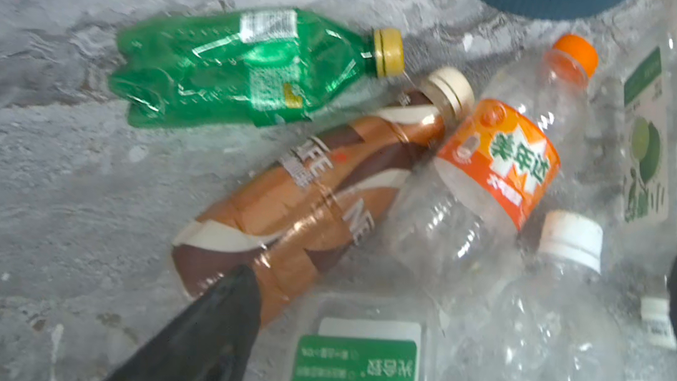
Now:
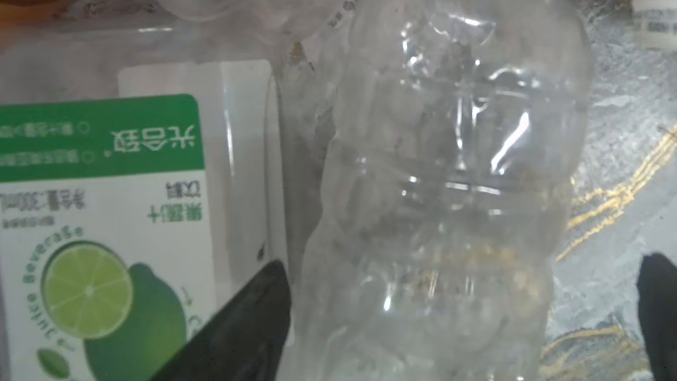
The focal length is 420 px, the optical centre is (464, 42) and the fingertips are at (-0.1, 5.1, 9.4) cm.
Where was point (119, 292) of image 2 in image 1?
out of view
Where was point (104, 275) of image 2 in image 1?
out of view
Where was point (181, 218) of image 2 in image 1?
out of view
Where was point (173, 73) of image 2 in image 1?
[404, 326]
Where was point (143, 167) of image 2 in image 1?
out of view
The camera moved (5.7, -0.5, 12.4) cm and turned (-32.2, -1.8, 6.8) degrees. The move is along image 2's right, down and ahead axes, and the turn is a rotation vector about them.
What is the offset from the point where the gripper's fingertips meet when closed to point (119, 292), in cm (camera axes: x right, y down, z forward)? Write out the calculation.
In image 1: out of view, so can't triangulate
Estimated depth ≈ 10.3 cm
Right of the camera ≈ -8.5 cm
Down from the camera ≈ 5.7 cm
Offset = (right, down, depth) - fingertips = (-8.5, 5.7, 10.3) - (-0.1, 5.1, 9.4) = (-8.4, 0.6, 0.9) cm
Would closing now pinch that exact spot? no
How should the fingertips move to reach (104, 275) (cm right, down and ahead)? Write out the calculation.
In image 1: out of view, so can't triangulate
Estimated depth ≈ 10.3 cm
Right of the camera ≈ -8.8 cm
Down from the camera ≈ 5.3 cm
Offset = (right, down, depth) - fingertips = (-8.8, 5.3, 10.3) - (-0.1, 5.1, 9.4) = (-8.7, 0.2, 0.9) cm
Would closing now pinch that exact spot? no
